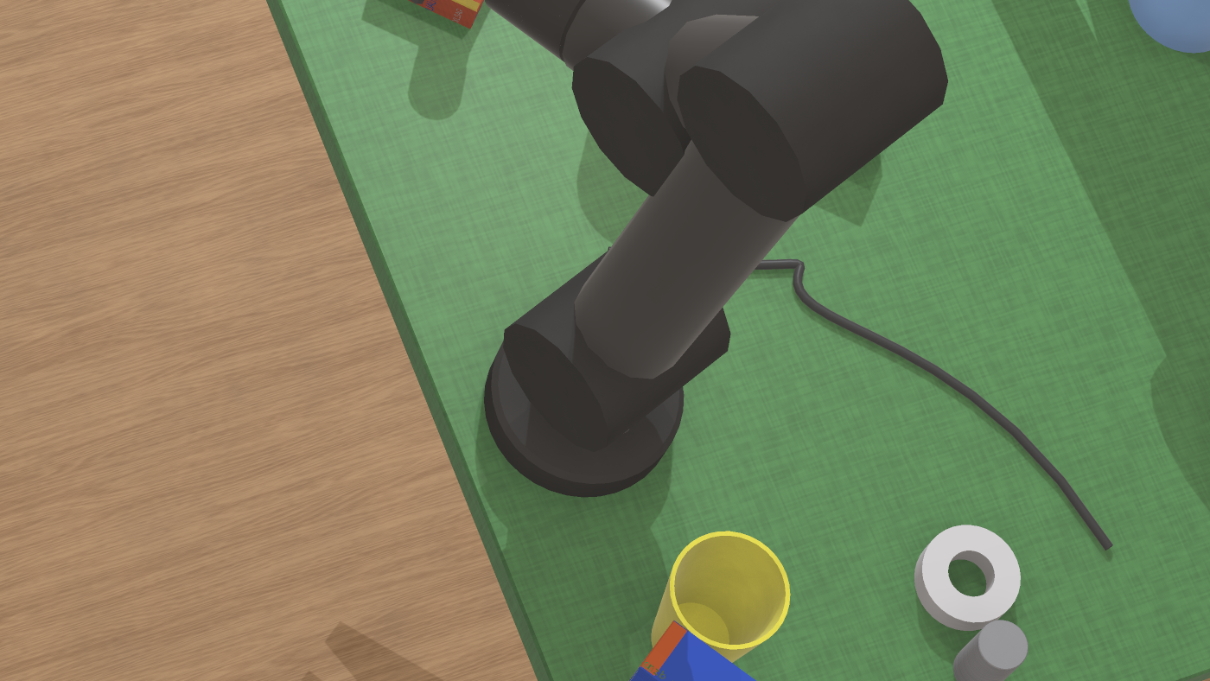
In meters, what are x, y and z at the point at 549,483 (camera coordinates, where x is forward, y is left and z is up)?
(2.558, 0.036, -0.093)

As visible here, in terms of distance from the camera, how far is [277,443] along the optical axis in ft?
11.49

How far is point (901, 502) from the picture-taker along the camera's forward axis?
2.62m

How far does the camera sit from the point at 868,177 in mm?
2703

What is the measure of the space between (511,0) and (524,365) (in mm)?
302

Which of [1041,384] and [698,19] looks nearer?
[698,19]

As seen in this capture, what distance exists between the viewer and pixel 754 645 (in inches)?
96.27

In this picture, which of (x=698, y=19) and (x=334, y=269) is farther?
(x=334, y=269)

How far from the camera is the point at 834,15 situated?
6.756ft

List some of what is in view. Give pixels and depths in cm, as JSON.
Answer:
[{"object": "cup", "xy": [725, 594], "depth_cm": 253.7}]

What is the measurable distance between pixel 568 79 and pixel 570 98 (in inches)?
0.54

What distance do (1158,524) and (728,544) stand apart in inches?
13.54

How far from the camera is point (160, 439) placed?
11.425ft

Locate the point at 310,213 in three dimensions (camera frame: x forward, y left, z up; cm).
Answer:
(359.1, 27.0, 11.6)

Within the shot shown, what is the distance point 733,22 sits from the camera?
2158 millimetres

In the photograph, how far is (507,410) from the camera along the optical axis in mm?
2548

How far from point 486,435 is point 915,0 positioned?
0.46 m

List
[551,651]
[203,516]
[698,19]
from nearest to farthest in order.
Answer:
[698,19], [551,651], [203,516]
